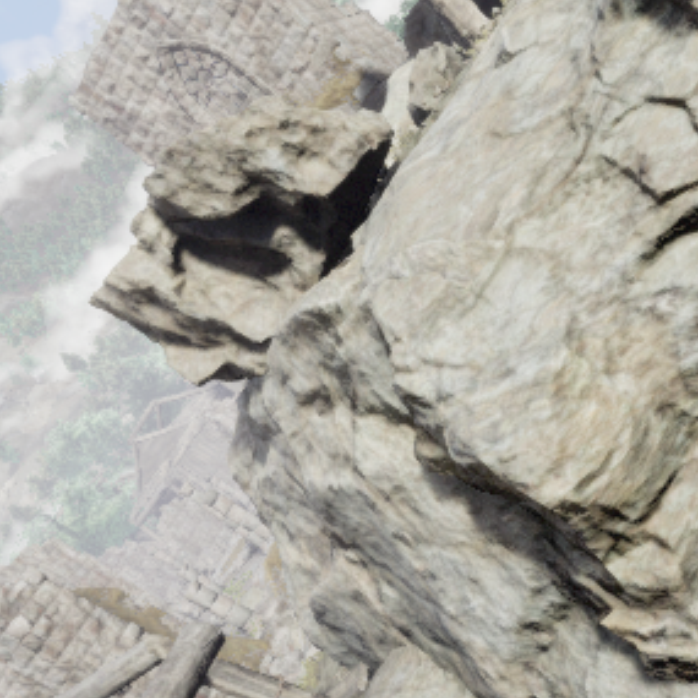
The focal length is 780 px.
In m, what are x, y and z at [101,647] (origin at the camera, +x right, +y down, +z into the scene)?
(-4.78, 6.01, 16.39)

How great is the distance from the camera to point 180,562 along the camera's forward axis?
137 feet

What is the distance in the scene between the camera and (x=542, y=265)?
17.4 ft

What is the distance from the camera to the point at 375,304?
250 inches

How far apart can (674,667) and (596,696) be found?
1.16 m

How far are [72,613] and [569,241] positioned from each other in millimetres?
14565

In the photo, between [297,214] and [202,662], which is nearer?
[297,214]

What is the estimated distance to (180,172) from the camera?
834cm

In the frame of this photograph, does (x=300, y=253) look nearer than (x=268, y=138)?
No

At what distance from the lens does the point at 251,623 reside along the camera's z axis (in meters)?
22.8

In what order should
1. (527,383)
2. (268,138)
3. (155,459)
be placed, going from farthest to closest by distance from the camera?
(155,459), (268,138), (527,383)

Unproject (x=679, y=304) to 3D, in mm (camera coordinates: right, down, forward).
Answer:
(2069, -286, 4673)

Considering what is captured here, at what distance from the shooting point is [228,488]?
1887 inches

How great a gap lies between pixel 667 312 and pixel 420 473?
2894 mm

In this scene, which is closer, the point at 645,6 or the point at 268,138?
the point at 645,6

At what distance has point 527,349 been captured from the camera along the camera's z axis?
5100 mm

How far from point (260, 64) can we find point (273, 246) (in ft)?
50.0

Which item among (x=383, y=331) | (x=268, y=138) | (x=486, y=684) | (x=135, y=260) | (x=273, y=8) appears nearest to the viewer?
(x=383, y=331)

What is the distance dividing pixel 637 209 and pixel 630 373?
3.44ft

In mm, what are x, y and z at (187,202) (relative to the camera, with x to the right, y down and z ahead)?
(-1488, -1389, 8476)

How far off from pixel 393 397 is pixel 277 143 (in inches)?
105

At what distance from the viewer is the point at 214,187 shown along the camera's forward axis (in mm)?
8222

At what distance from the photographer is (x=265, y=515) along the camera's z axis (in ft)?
41.4
